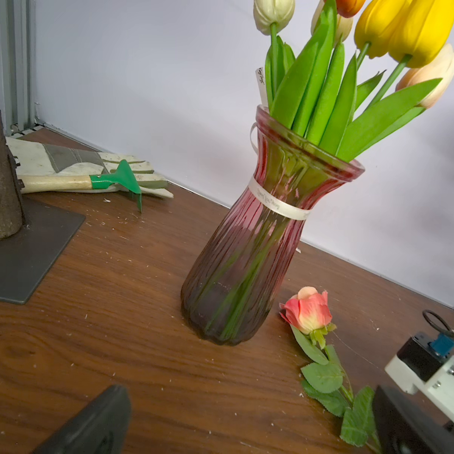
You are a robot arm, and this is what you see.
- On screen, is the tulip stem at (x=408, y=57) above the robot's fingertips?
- Yes.
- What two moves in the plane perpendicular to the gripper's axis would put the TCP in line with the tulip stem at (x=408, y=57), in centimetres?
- Right by 11.1 cm, then up by 11.8 cm.
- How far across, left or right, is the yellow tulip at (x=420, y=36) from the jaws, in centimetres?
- Right by 11.3 cm.
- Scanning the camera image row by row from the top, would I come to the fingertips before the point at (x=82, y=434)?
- Yes.
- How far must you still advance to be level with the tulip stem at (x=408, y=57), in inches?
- 6.0 in.
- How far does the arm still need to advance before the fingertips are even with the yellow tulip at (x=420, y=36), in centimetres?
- 14.4 cm.
